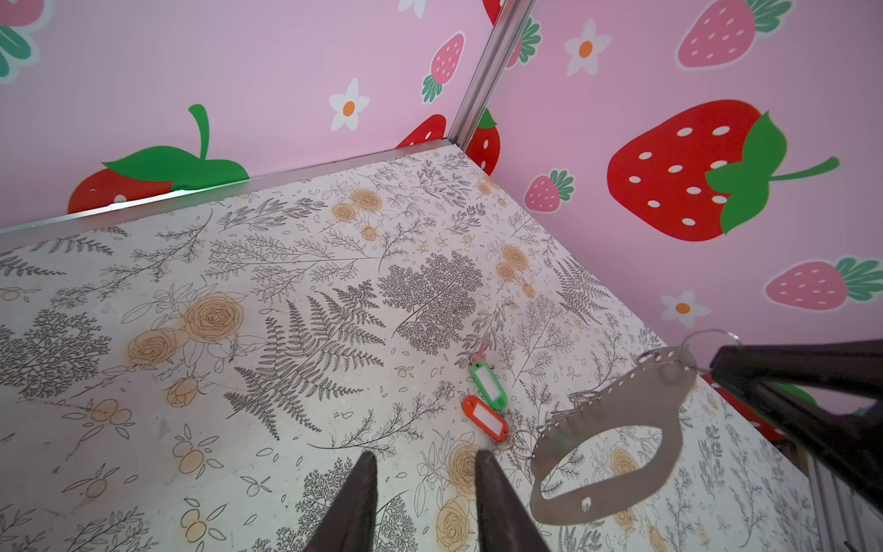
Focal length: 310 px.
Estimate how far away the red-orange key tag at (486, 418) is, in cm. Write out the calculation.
Real size ≈ 5.2 cm
Endpoints: (464, 399), (508, 438)
Size in the image = √((508 − 464)² + (438 − 399)²) = 59 px
Depth = focal length × real size ÷ size in the image = 310 × 5.2 ÷ 59 = 27.3 cm
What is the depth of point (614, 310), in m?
0.47
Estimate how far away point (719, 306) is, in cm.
46.6
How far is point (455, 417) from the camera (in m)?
0.28
